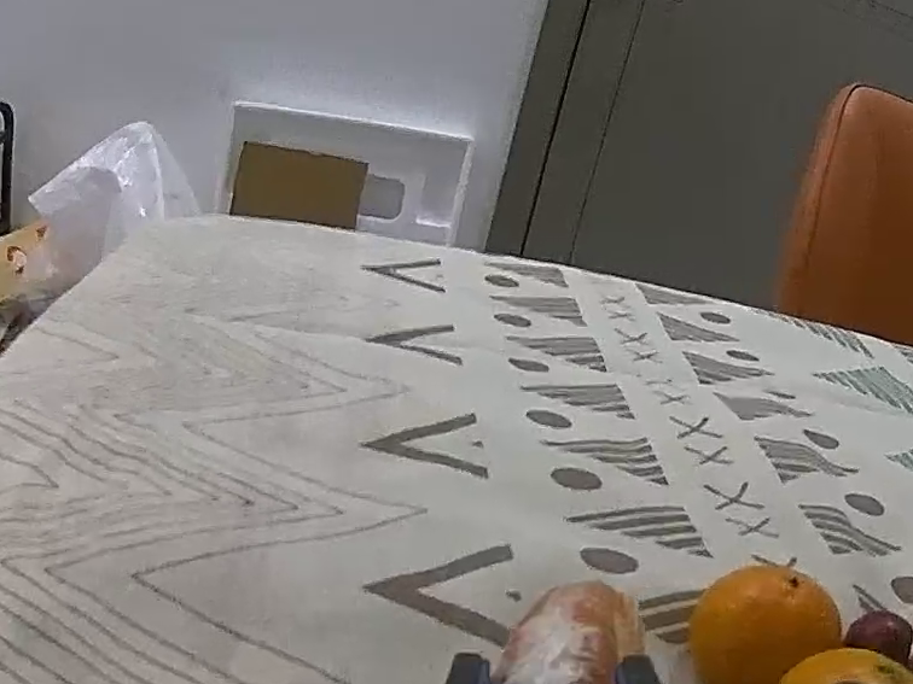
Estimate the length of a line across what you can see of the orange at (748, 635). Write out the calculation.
Actual size: about 4.1 cm
Opposite edges: (700, 677), (814, 581)
Size in pixels = sqrt((814 - 700)^2 + (677 - 581)^2) = 149 px
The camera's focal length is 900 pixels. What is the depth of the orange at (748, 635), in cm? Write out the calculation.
Depth = focal length * actual size / size in pixels = 900 * 4.1 / 149 = 24.8 cm
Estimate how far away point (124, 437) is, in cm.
27.0
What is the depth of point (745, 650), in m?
0.231
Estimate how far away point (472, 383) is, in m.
0.360
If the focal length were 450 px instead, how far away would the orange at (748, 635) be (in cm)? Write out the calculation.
Depth = focal length * actual size / size in pixels = 450 * 4.1 / 149 = 12.4 cm
